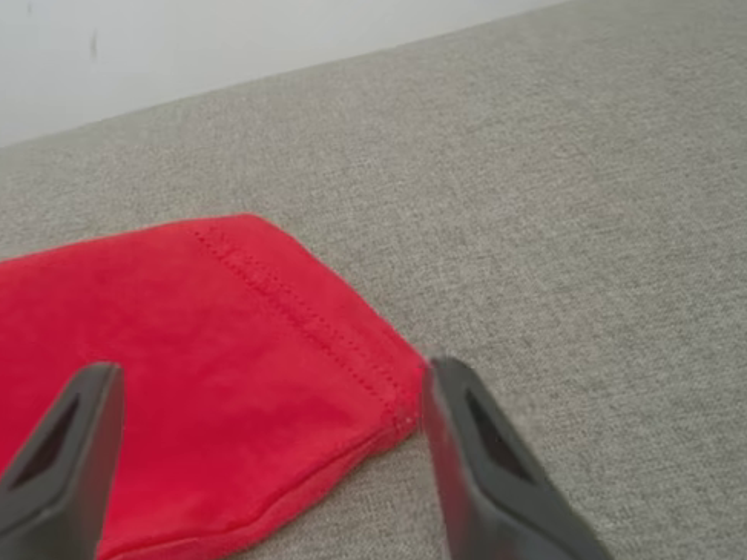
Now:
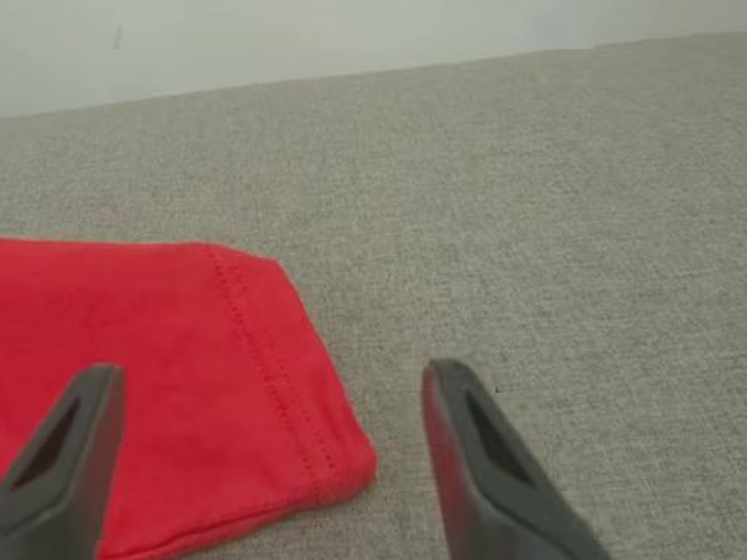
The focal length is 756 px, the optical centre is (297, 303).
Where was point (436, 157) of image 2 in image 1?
[429, 135]
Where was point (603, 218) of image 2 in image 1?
[616, 178]
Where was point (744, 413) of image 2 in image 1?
out of view
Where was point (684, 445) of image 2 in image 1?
[737, 417]
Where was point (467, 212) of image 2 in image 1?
[468, 189]
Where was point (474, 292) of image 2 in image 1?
[486, 274]
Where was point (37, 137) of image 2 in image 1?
[16, 167]
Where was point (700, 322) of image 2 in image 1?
[736, 278]
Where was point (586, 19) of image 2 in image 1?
out of view
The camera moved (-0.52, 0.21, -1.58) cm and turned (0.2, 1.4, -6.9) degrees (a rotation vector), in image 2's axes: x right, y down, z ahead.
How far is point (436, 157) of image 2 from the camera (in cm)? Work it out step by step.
In image 1: (429, 135)
Lens distortion: small
With the camera's turn undone = (429, 135) rotated by (-0.2, -1.4, 6.9) degrees = (429, 154)
Disparity in x = 429 - 436 = -7 px, too small to triangulate
Depth ~ 29.8 cm
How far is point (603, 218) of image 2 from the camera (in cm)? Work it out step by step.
In image 1: (616, 178)
Lens distortion: small
With the camera's turn undone = (616, 178) rotated by (-0.2, -1.4, 6.9) degrees = (607, 220)
Disparity in x = 607 - 603 = 4 px, too small to triangulate
Depth ~ 25.3 cm
